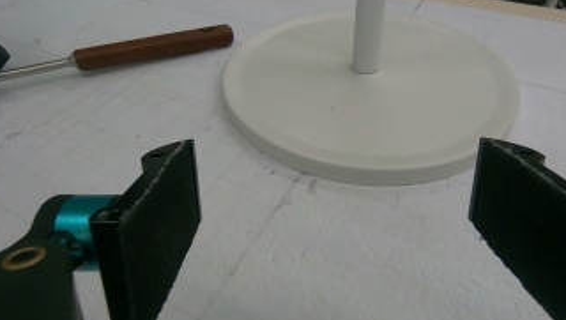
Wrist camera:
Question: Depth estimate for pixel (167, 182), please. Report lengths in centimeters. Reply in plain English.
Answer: Measured from the camera, pixel (167, 182) is 8.5 cm away.

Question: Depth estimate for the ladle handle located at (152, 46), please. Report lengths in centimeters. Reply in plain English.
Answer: Measured from the camera, the ladle handle located at (152, 46) is 30.2 cm away.

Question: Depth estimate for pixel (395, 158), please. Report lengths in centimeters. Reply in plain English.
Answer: Measured from the camera, pixel (395, 158) is 20.4 cm away.

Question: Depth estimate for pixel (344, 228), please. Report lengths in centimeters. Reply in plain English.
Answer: Measured from the camera, pixel (344, 228) is 18.7 cm away.

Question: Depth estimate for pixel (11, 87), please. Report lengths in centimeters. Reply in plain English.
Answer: Measured from the camera, pixel (11, 87) is 29.4 cm away.

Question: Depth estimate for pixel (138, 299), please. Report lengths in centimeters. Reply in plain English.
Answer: Measured from the camera, pixel (138, 299) is 7.1 cm away.

